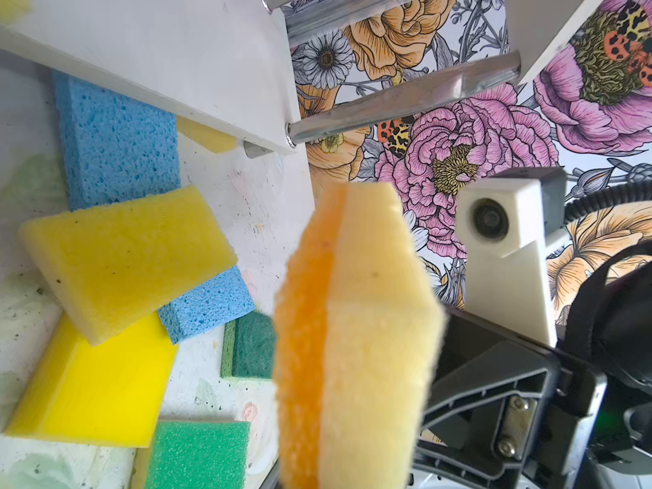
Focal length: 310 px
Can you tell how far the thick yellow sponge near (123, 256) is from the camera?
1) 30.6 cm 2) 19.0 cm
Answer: 2
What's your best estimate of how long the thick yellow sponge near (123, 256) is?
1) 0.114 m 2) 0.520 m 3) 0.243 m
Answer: 1
